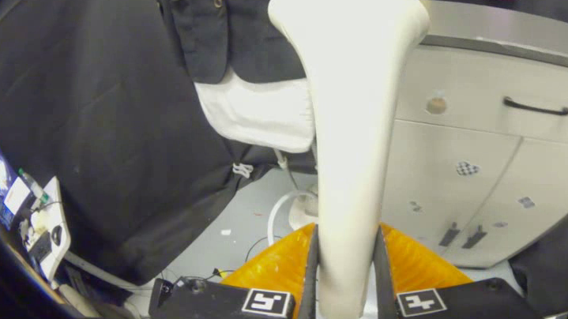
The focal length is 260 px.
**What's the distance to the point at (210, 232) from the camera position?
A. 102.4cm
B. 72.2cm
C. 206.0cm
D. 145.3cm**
B. 72.2cm

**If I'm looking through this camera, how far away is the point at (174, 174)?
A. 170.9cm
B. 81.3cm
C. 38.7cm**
B. 81.3cm

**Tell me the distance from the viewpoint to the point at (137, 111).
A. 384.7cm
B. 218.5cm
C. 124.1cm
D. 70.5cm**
D. 70.5cm

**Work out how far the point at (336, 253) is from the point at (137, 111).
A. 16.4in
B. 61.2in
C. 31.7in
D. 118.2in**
C. 31.7in

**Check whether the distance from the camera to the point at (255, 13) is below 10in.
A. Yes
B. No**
A. Yes

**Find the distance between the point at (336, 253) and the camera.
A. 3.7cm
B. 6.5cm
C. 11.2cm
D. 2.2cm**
C. 11.2cm

